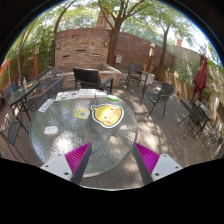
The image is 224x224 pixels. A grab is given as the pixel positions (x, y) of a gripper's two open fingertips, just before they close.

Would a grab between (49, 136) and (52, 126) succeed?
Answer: Yes

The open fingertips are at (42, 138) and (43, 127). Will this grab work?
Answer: No

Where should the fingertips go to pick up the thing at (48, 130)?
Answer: [[46, 137], [50, 126]]

